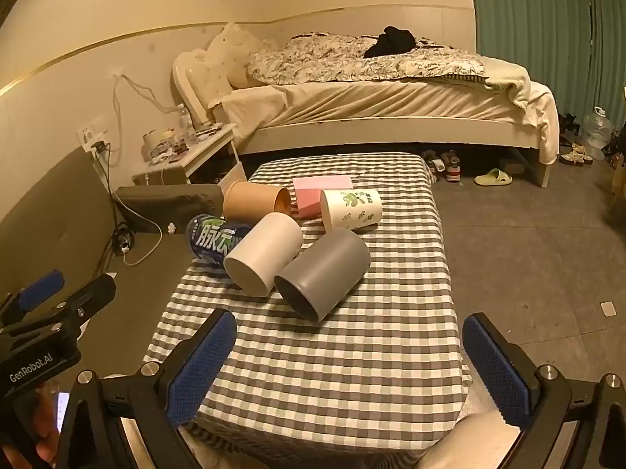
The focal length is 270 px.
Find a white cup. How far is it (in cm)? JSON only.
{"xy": [263, 259], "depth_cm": 31.2}
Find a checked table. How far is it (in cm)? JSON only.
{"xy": [342, 361], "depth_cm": 26.4}
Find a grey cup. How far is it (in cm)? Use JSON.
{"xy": [324, 273], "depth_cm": 28.2}
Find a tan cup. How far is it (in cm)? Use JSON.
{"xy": [256, 202], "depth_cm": 39.3}
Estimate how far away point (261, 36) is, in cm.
208.8
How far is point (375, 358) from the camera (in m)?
0.263
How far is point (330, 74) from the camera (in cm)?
129.0
